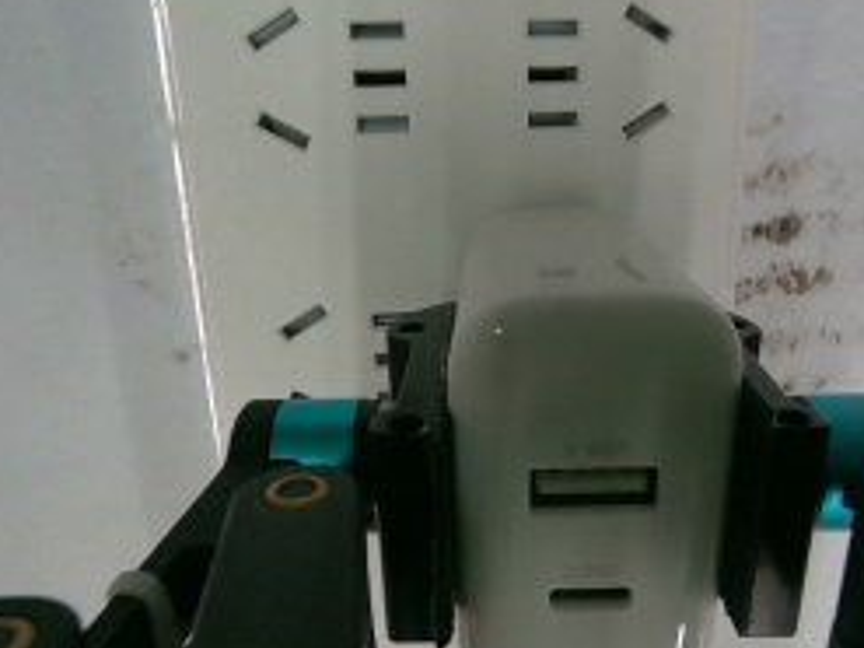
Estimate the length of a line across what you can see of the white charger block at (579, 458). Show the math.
True size ≈ 3.0 cm
Edges: (456, 458), (729, 458)
Apparent size = 729 - 456 = 273 px
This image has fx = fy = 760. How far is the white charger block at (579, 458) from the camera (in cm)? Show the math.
Distance = focal length · true size / apparent size = 760 · 3.0 / 273 = 8.4 cm
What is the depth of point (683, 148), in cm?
11.8
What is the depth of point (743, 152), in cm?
14.8
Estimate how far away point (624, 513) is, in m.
0.083
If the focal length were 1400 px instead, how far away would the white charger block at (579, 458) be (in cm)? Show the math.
Distance = focal length · true size / apparent size = 1400 · 3.0 / 273 = 15.4 cm
